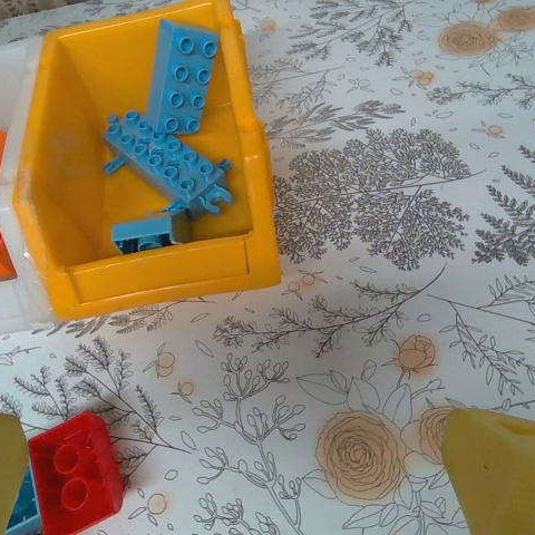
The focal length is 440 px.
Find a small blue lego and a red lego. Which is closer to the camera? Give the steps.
Small blue lego: pixel (185, 55), depth ≈ 25.8 cm
Red lego: pixel (78, 479), depth ≈ 19.3 cm
Comparison: 19.3 < 25.8
Closer to the camera: red lego
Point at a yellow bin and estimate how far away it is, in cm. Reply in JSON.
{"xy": [96, 66], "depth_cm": 28.4}
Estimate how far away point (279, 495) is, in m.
0.196
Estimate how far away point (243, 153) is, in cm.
19.9
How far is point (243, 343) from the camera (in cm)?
23.4
